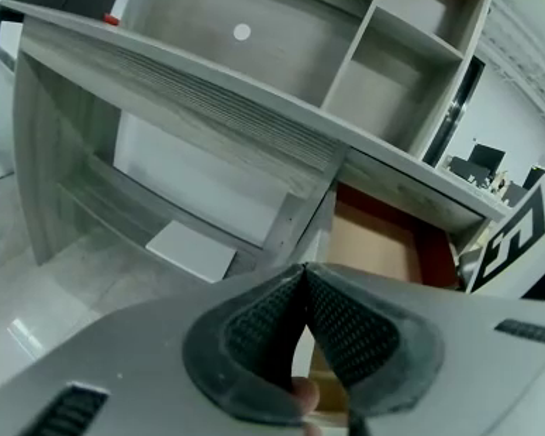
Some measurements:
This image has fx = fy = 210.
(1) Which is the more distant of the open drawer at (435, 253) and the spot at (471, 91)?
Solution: the spot at (471, 91)
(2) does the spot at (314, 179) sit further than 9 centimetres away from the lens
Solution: yes
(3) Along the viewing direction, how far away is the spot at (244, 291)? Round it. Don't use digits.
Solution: nine centimetres
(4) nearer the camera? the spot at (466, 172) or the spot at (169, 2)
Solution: the spot at (169, 2)
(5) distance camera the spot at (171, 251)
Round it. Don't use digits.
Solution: fifty-two centimetres
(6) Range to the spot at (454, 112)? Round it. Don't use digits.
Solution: two hundred thirty-seven centimetres
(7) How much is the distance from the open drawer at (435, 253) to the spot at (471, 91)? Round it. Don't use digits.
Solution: three hundred ninety-four centimetres
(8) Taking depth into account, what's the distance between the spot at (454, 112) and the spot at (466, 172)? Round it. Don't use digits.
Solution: one hundred fourteen centimetres
